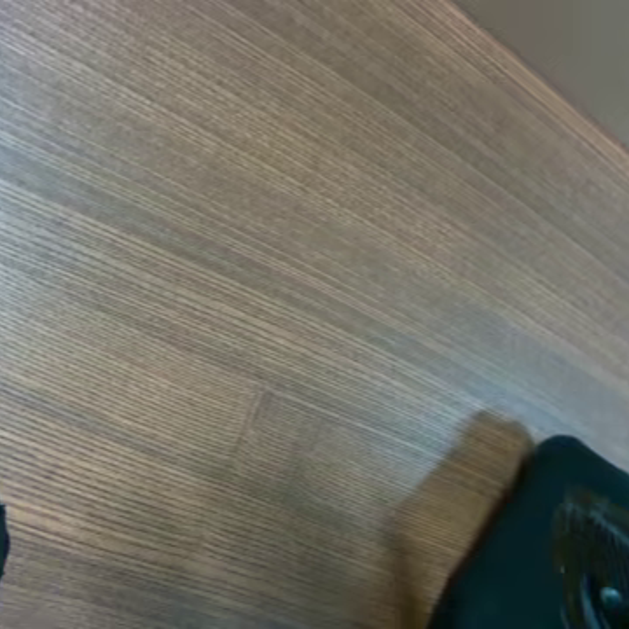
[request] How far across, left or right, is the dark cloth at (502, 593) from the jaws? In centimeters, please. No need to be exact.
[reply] right: 12 cm
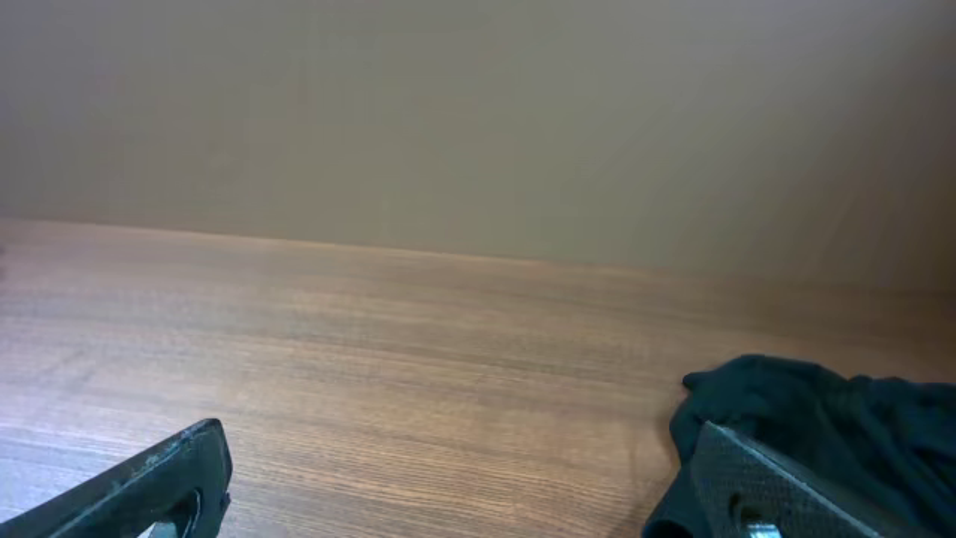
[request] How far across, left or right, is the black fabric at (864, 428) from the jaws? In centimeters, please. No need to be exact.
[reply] right: 24 cm
